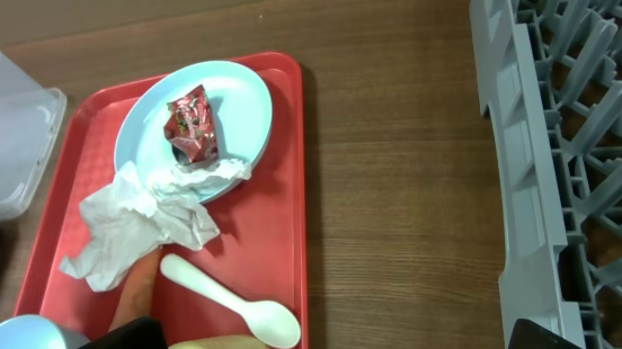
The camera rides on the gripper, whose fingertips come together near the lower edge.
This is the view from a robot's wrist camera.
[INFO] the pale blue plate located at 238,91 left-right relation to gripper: left
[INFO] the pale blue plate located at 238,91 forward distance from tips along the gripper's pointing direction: 34.8 centimetres
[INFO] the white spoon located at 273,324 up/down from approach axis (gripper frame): down: 14.1 centimetres
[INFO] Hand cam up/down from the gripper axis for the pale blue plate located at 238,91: up
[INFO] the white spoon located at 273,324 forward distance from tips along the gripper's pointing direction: 15.4 centimetres
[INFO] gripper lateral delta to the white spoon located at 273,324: left: 4.9 centimetres
